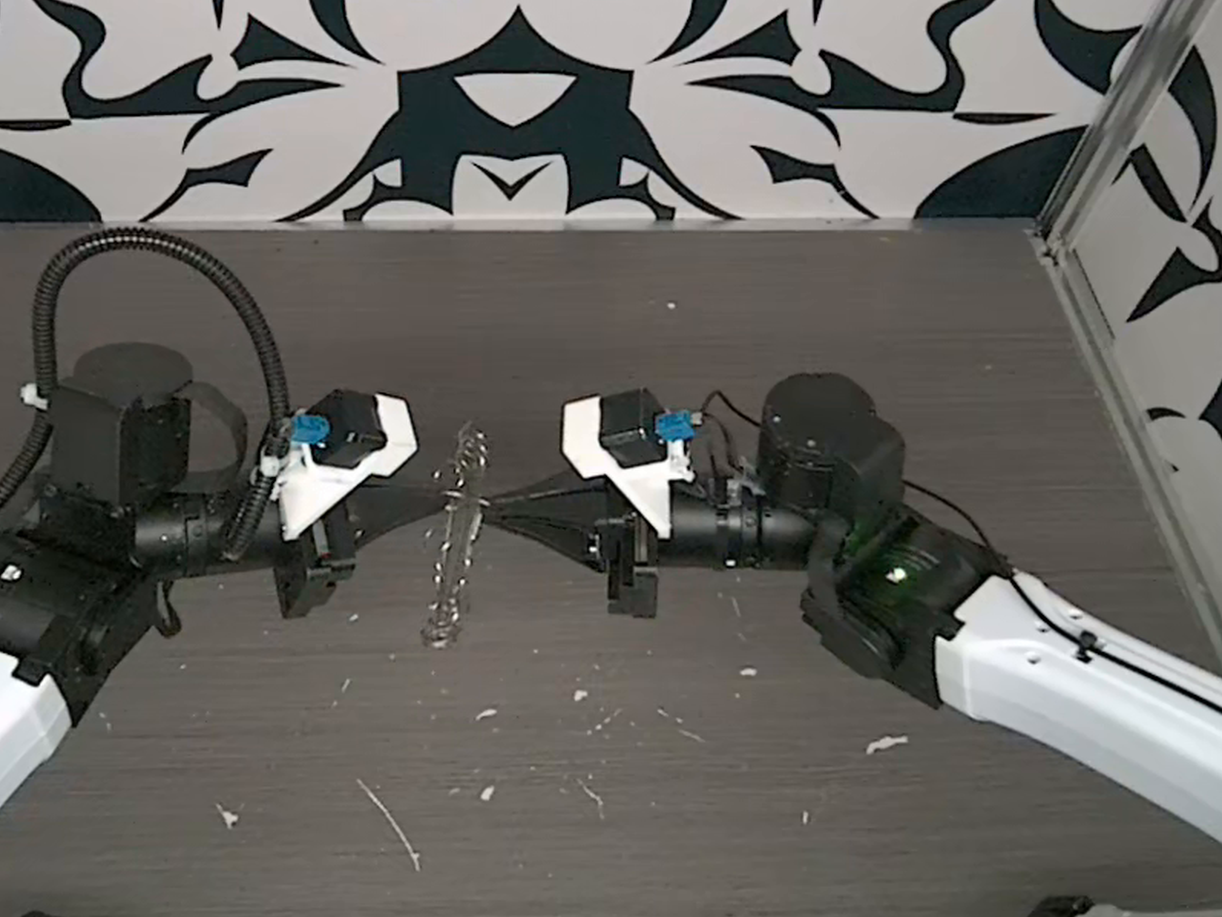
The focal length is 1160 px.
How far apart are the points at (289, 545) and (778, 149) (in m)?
0.792
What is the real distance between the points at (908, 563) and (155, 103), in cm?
83.7
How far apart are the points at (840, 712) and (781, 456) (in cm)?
41.0
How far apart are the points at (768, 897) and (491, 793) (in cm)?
20.7
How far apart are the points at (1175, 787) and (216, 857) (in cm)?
62.3
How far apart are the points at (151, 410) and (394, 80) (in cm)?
65.8
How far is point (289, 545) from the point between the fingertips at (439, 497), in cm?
10.4
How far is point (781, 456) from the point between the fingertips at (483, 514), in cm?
17.9
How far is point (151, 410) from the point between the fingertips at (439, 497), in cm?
19.8
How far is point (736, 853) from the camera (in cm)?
84.1
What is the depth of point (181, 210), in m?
1.262
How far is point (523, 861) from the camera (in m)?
0.836
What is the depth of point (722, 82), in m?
1.137
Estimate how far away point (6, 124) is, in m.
1.171
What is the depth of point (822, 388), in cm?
59.8
